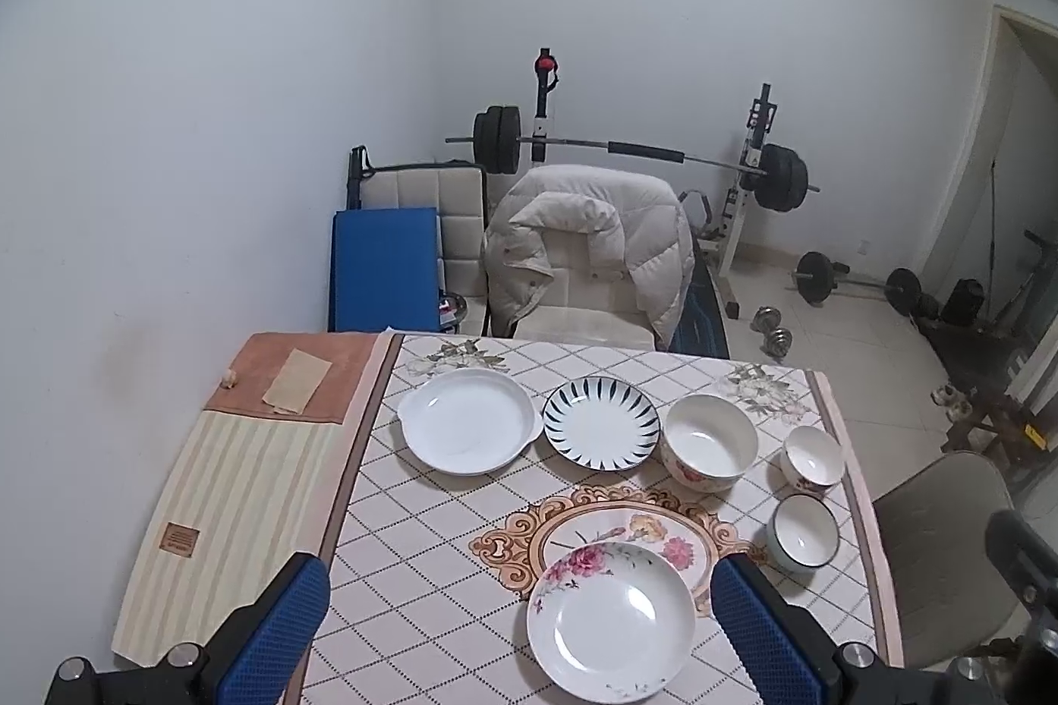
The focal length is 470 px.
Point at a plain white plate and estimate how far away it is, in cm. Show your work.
Pixel: (466, 421)
Endpoints: (414, 452), (524, 389)
Span in pixels = √((524 - 414)² + (452 - 389)²) = 127 px
Physical span ≈ 20.5 cm
Distance = focal length · physical span / span in pixels = 470 · 20.5 / 127 = 75.9 cm
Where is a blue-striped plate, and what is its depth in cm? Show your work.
Pixel: (600, 421)
Endpoints: (544, 408), (658, 437)
Span in pixels = √((658 - 544)² + (437 - 408)²) = 118 px
Physical span ≈ 18.6 cm
Distance = focal length · physical span / span in pixels = 470 · 18.6 / 118 = 74.1 cm
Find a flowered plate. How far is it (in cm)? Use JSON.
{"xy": [609, 613], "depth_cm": 54.0}
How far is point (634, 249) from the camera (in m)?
1.204
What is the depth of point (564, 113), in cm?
191.5
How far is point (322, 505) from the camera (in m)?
0.634
